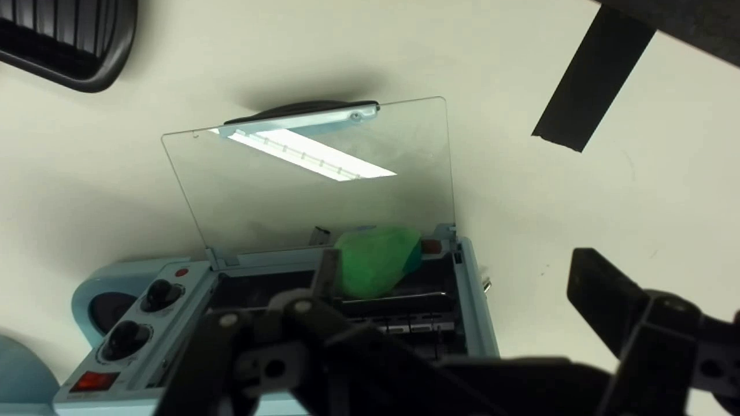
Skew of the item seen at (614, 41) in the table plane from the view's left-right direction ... 72°
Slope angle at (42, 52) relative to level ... 61°
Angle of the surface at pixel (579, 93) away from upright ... 89°
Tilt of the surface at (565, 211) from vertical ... 90°
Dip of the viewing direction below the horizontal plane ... 61°
